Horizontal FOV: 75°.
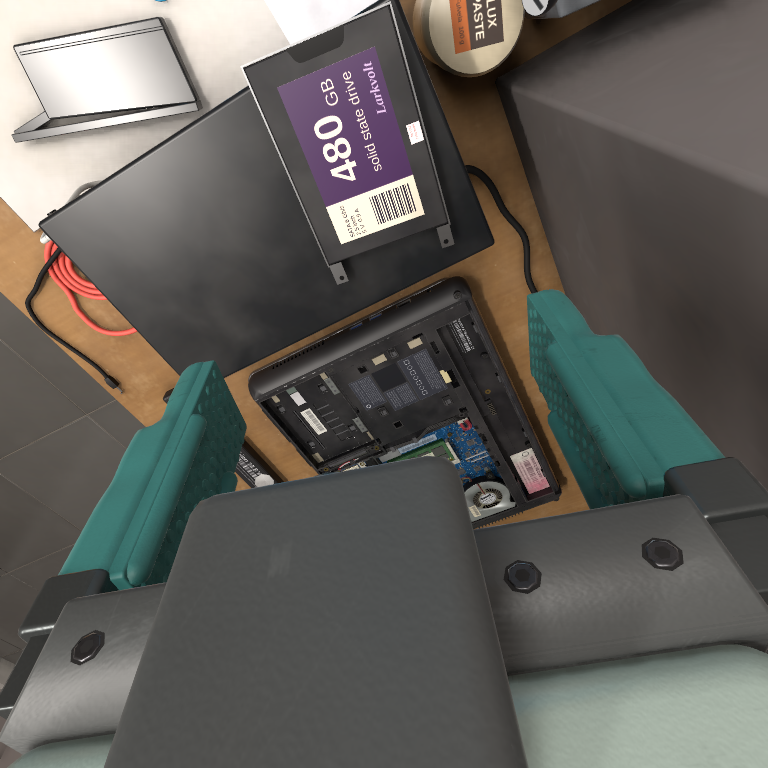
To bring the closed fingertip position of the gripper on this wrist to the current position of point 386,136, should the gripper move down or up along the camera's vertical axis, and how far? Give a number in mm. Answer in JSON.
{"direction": "up", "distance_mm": 115}

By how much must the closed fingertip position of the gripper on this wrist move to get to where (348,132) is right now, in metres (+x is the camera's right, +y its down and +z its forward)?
(-0.015, -0.116, 0.086)

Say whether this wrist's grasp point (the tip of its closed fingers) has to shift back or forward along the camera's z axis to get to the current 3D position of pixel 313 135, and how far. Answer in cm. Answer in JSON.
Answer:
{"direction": "forward", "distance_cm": 8.6}

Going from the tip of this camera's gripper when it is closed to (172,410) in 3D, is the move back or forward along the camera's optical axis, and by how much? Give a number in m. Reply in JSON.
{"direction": "back", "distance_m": 0.023}

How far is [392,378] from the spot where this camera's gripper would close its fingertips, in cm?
31.5

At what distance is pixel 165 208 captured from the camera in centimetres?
26.7

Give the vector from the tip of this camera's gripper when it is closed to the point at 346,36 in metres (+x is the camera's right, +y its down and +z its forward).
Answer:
(-0.014, -0.147, 0.064)

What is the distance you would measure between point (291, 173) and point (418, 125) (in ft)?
0.220

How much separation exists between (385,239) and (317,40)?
0.312 ft

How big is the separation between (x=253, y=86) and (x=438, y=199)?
0.337 feet

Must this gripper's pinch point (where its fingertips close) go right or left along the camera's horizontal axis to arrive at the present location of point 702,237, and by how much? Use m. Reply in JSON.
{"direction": "right", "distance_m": 0.105}

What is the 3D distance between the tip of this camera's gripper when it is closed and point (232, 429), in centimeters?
4.9

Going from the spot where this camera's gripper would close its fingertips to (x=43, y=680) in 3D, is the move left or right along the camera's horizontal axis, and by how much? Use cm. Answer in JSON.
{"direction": "left", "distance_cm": 4.4}

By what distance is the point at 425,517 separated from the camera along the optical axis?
4.9 cm

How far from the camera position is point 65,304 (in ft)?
1.450

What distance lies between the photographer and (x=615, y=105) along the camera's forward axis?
20.7 cm

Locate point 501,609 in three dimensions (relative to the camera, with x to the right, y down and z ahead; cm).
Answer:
(1.5, 2.8, 6.3)

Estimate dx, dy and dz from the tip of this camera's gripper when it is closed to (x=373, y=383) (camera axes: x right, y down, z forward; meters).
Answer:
(-0.008, 0.006, 0.317)

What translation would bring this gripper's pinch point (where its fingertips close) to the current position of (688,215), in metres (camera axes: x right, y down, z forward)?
(0.102, -0.049, 0.006)

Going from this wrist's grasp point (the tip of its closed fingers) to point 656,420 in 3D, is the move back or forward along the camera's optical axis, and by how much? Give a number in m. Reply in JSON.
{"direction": "back", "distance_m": 0.063}
